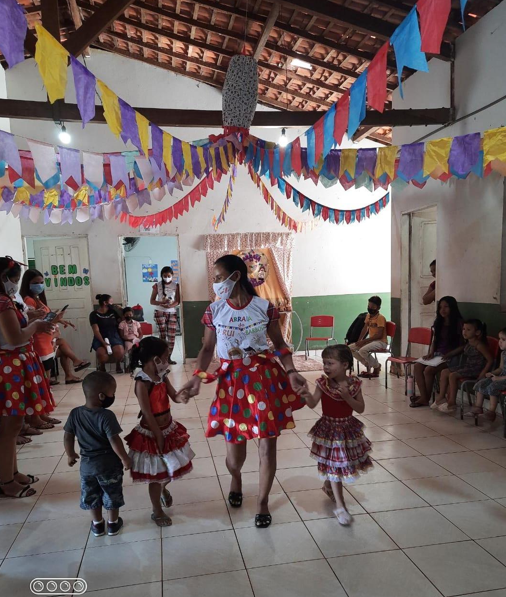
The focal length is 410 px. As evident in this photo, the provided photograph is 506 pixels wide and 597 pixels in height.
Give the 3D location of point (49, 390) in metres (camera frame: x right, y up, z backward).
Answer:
(-1.43, -0.65, -2.87)

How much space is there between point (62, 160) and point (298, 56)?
12.8 feet

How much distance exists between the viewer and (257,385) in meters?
2.15

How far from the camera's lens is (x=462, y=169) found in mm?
3143

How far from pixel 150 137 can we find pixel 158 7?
3684 millimetres

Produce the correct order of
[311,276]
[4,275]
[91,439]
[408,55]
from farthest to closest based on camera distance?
[311,276], [4,275], [91,439], [408,55]

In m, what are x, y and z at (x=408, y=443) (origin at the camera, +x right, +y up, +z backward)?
(1.27, -1.18, -3.34)

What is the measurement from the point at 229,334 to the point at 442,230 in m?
3.51

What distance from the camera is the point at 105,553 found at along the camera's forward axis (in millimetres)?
2059

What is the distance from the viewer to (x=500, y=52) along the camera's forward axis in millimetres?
3676

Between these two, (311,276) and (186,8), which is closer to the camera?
(186,8)

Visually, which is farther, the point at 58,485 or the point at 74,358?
the point at 74,358

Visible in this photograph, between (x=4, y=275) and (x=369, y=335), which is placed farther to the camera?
(x=369, y=335)

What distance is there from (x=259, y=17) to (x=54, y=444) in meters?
5.10

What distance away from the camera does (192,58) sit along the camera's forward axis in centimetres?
626

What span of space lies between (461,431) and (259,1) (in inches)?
192

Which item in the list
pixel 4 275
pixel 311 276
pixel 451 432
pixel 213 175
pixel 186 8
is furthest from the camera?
pixel 311 276

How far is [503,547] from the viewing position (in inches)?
79.9

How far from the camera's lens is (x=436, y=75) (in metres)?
4.62

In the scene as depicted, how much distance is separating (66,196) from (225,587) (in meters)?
4.06

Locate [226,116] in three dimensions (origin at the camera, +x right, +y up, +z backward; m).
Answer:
(-0.21, 1.49, -3.31)

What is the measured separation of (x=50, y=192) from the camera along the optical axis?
14.1 feet

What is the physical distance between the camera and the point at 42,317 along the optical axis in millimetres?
2947
